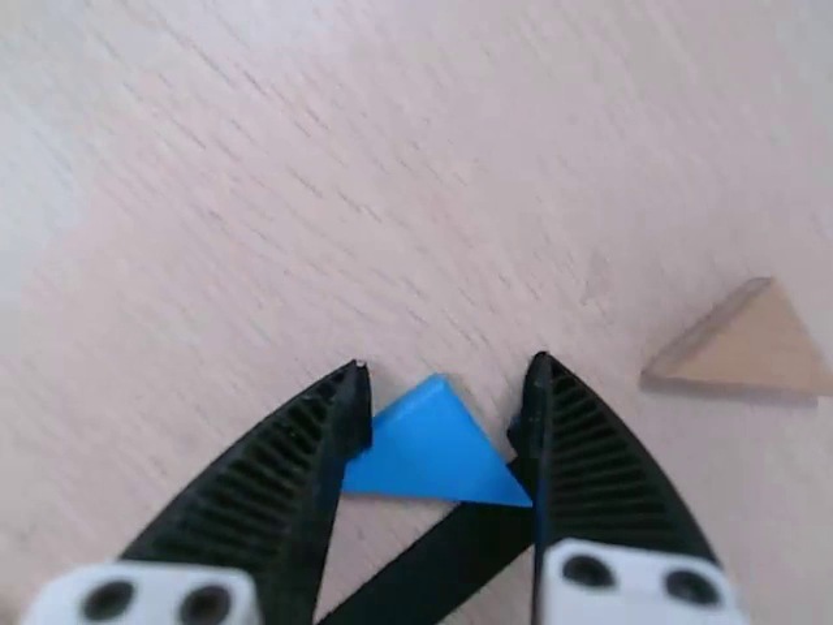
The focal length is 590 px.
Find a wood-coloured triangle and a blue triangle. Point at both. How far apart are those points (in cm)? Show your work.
Wood-coloured triangle: at (749, 344), depth ~ 13.0 cm
Blue triangle: at (432, 451), depth ~ 12.1 cm
Gap across the image ~ 7.3 cm
Depth gap = 13.0 - 12.1 = 0.9 cm
Total distance = sqrt(gap across the image**2 + depth gap**2) = sqrt(7.3**2 + 0.9**2) = 7.4 cm
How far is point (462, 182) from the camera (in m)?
0.123
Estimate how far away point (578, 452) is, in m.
0.099
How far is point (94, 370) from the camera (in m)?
0.114
